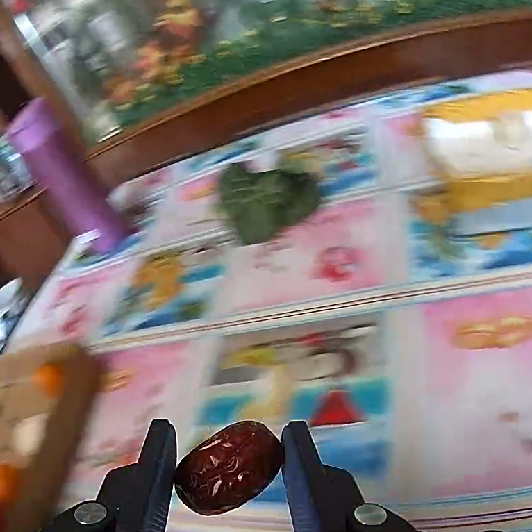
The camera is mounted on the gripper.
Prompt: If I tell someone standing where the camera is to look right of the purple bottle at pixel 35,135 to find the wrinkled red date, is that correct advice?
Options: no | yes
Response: yes

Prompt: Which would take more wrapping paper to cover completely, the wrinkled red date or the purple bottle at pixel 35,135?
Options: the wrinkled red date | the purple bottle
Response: the purple bottle

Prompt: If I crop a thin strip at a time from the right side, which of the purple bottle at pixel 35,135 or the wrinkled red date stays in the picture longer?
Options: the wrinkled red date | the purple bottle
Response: the purple bottle

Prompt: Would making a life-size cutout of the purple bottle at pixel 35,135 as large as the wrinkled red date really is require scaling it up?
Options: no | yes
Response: no

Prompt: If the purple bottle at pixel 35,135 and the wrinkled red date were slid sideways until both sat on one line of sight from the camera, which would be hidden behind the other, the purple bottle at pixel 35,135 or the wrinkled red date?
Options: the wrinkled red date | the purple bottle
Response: the purple bottle

